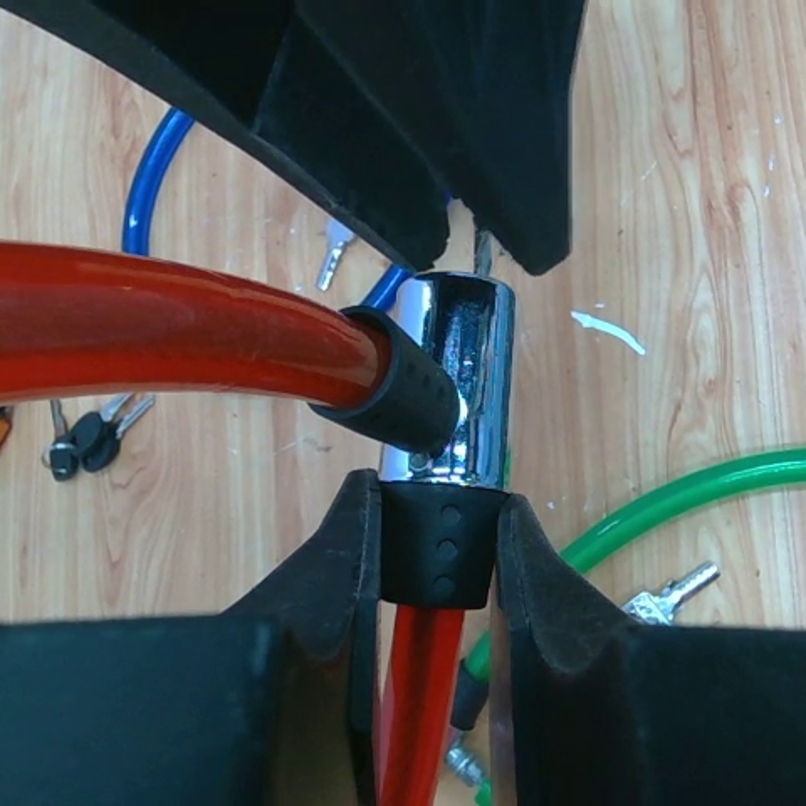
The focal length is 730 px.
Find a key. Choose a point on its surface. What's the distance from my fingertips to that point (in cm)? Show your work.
Where the fingertips would meet: at (451, 501), depth ≈ 14.9 cm
Key: at (98, 460), depth ≈ 37.5 cm
Forward = object depth - fingertip depth = 37.5 - 14.9 = 22.6 cm
Right of the fingertips ≈ -18.4 cm
Down from the fingertips ≈ 0.8 cm
Straight-line distance = √(forward² + right² + down²) = √(22.6² + (-18.4)² + 0.8²) = 29.2 cm
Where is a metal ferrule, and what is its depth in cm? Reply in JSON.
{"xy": [454, 311], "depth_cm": 13.1}
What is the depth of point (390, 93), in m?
0.088
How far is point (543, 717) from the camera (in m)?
0.048
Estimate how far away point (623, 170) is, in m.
0.292
